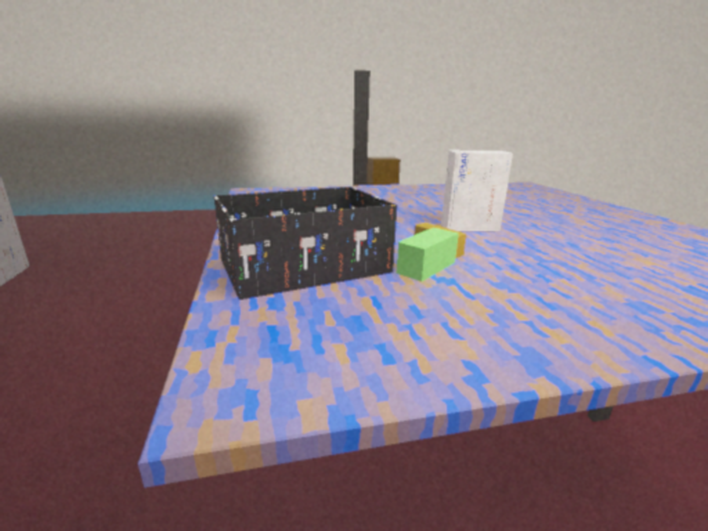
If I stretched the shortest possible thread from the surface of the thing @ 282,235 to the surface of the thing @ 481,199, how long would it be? 10 in
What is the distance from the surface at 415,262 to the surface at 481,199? 14 in
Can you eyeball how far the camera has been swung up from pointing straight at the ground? 68°
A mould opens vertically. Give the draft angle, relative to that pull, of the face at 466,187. 0°
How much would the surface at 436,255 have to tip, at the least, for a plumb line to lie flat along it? 0°
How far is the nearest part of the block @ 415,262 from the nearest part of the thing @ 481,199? 7 in
